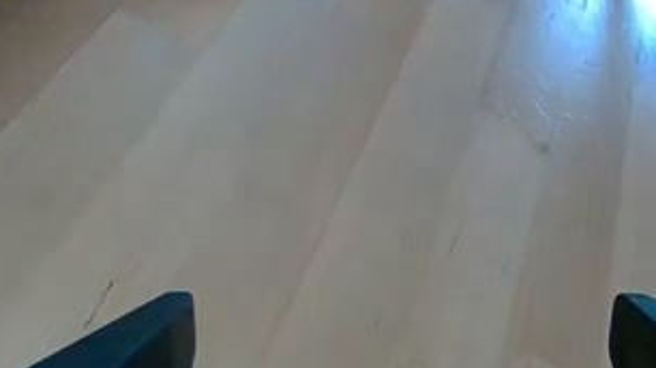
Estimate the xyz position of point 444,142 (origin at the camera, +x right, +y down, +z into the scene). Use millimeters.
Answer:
(61, -22, 364)

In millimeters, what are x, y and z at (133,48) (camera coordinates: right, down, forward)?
(-93, -65, 334)

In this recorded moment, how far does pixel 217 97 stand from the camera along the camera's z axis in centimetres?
33.3

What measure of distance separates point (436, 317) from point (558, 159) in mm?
136

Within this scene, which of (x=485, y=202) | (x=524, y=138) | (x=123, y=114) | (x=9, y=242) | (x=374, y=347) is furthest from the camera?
(x=524, y=138)

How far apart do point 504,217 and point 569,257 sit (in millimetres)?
38

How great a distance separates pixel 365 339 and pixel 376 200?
0.071m

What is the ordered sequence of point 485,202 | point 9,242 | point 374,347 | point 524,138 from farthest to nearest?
point 524,138 > point 485,202 > point 374,347 > point 9,242

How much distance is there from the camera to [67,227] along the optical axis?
0.273 meters

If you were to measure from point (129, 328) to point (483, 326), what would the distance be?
24.4 centimetres

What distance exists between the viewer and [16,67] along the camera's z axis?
306 mm

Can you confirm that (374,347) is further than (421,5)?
No

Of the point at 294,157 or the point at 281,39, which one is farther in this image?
the point at 281,39

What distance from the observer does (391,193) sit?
1.096 feet

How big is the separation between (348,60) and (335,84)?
2.1 cm

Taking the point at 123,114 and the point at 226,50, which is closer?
the point at 123,114

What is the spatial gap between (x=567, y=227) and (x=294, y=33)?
6.96 inches

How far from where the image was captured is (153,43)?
33.9 cm

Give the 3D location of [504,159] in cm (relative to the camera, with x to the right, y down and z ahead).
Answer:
(9.5, -1.3, 37.1)

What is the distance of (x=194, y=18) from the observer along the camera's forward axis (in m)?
0.357

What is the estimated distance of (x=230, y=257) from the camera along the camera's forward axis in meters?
0.288

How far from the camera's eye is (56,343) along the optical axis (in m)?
0.248

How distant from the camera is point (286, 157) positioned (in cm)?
32.6
